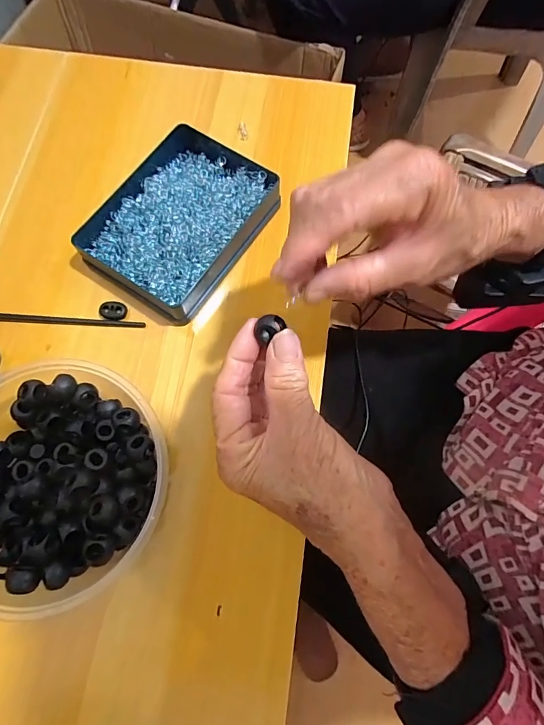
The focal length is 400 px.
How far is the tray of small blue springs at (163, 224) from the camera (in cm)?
33.7
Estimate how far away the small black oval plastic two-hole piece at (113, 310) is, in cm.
32.5
